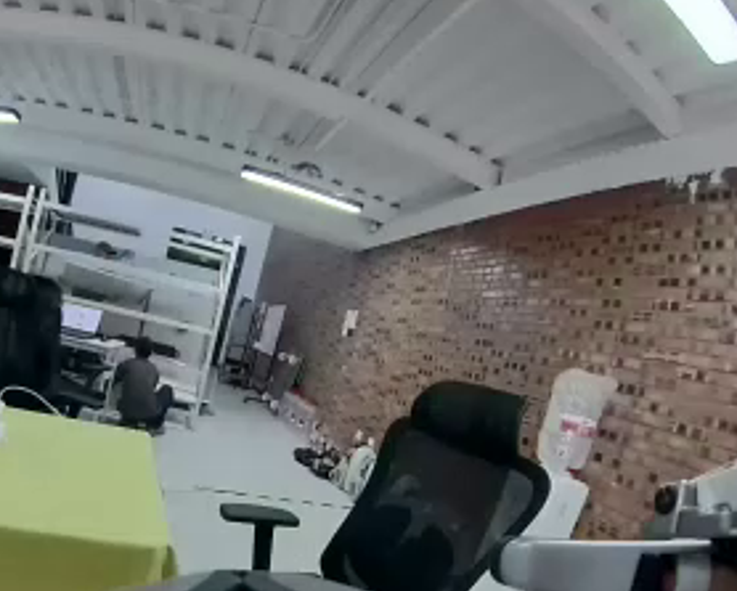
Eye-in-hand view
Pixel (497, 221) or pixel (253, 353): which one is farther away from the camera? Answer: pixel (253, 353)
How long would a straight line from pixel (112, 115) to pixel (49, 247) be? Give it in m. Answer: 1.48 metres
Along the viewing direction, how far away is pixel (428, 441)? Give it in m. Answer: 1.10 metres
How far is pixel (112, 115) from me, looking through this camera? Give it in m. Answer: 3.37 metres
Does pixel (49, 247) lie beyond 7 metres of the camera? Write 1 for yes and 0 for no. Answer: 0
